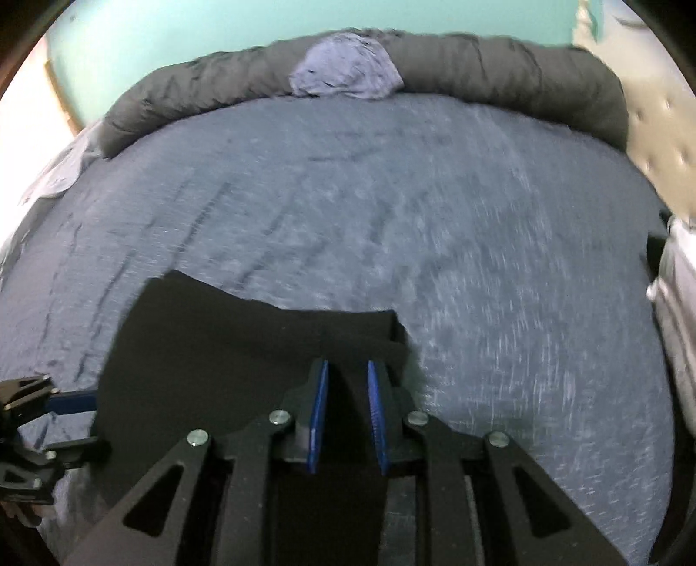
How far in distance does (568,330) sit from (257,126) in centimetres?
60.5

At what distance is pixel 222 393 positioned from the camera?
12.2 centimetres

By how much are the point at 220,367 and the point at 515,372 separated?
19.4cm

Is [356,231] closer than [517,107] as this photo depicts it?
Yes

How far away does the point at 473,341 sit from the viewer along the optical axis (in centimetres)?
17.8

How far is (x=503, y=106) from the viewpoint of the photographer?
42.2 centimetres

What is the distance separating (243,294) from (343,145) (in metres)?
0.273

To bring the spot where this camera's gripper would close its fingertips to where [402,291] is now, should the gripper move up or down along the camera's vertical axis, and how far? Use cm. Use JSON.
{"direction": "up", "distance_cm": 4.1}

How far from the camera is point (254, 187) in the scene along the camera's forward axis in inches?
12.28

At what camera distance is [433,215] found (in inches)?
9.93

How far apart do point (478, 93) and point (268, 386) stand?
2.230 ft

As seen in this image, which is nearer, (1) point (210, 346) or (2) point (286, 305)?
(1) point (210, 346)

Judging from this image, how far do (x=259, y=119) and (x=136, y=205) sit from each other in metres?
0.321

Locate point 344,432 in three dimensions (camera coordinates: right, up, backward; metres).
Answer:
(-0.001, -0.059, -0.105)

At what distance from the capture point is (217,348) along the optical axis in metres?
0.135

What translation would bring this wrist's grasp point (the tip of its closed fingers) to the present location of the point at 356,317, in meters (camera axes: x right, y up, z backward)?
(0.004, 0.026, -0.009)

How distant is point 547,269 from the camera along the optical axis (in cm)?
20.3

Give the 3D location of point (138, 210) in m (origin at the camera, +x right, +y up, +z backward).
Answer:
(-0.361, 0.149, -0.334)

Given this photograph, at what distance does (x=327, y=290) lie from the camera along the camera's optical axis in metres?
0.216

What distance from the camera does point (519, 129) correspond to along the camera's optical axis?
376 mm

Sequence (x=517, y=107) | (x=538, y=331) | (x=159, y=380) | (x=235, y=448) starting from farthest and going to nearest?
1. (x=517, y=107)
2. (x=538, y=331)
3. (x=159, y=380)
4. (x=235, y=448)

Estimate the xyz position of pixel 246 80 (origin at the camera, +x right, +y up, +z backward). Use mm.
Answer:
(-276, 593, -508)

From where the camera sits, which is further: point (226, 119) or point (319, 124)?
point (226, 119)

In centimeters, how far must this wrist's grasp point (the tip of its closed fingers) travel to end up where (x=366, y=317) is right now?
2.9

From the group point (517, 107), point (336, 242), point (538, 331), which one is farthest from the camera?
point (517, 107)

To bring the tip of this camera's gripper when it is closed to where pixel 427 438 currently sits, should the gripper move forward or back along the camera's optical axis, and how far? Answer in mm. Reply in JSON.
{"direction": "back", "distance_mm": 63}

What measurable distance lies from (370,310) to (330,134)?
329mm
